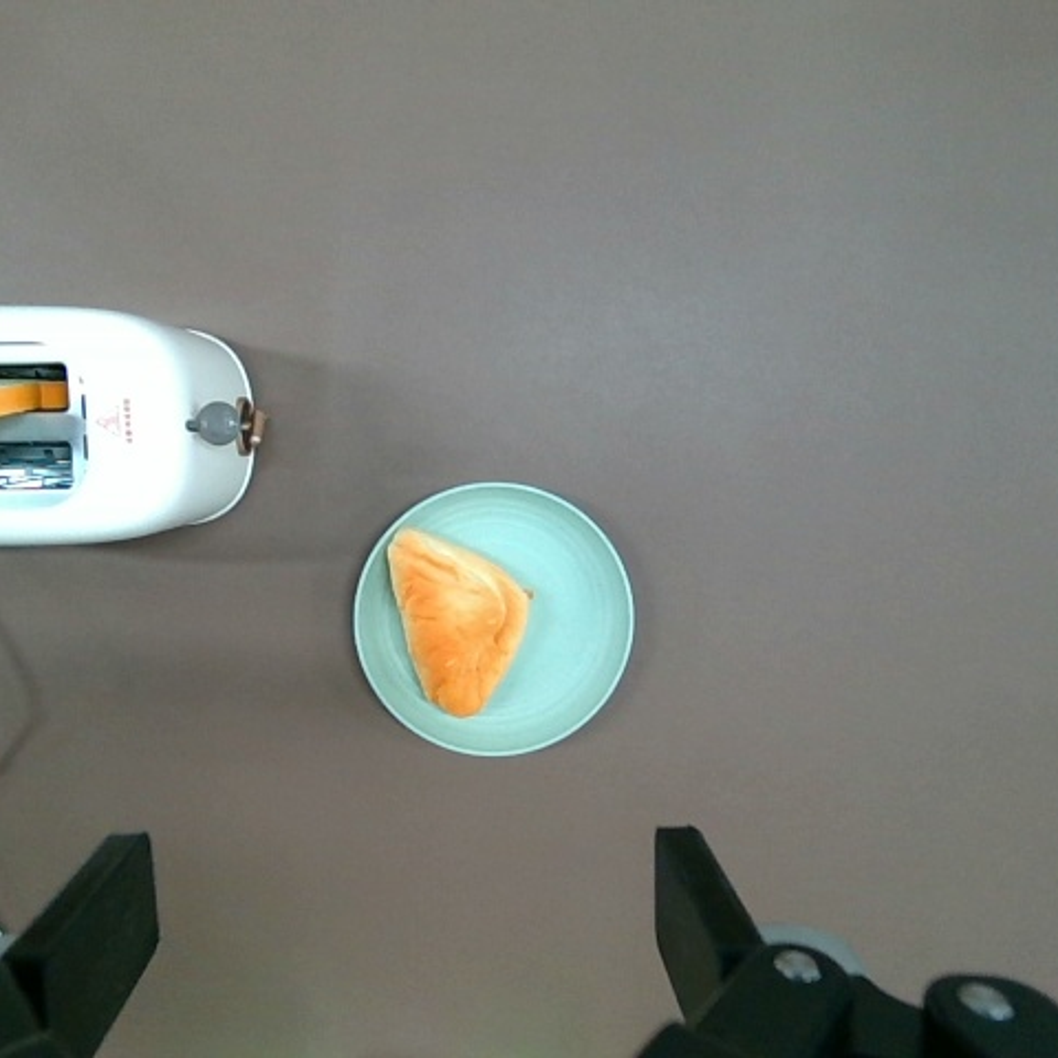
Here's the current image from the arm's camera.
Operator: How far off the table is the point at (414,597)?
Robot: 42 millimeters
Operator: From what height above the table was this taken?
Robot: 622 millimeters
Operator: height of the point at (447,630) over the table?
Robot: 45 millimeters
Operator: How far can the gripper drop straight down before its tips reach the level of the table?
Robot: 474 millimeters
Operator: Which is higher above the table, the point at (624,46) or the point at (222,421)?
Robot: The point at (222,421)
